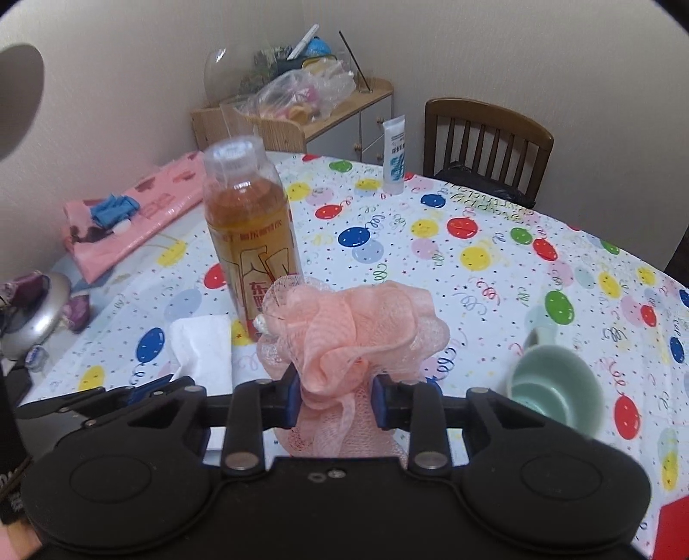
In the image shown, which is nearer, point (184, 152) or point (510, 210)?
point (510, 210)

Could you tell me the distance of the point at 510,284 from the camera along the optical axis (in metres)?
0.34

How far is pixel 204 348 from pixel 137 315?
121 mm

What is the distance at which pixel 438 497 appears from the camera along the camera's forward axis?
47 mm

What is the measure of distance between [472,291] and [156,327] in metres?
0.36

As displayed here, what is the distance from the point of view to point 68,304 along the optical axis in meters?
0.32

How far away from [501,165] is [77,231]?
1202mm

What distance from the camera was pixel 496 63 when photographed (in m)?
0.72

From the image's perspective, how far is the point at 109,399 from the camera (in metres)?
0.17

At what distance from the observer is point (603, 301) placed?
30.9 centimetres

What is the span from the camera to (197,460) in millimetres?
53

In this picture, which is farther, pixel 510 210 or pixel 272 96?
pixel 272 96

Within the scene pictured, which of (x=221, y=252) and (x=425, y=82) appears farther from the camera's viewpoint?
(x=425, y=82)

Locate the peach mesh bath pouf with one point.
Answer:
(353, 332)

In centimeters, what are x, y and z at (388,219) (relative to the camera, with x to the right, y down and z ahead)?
(6.9, -10.3, 43.2)

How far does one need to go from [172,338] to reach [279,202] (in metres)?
0.20

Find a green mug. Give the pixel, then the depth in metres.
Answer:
(556, 388), 0.208 metres

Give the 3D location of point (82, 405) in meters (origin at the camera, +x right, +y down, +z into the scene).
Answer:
(-0.173, 0.075, 0.156)

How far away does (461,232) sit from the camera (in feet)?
1.33
